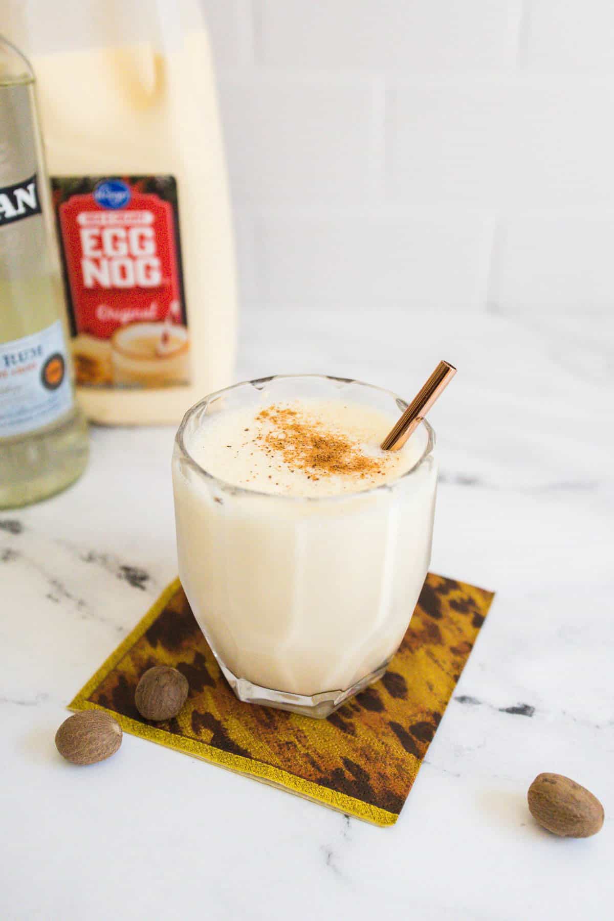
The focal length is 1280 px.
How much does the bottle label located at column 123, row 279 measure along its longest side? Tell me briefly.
It comes to about 0.099 meters.
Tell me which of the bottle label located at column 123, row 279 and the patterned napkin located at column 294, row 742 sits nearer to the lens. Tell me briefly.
I'd say the patterned napkin.
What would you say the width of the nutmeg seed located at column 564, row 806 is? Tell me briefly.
Best guess: 0.017 meters.
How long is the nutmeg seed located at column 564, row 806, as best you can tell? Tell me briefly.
It's about 0.025 meters long.
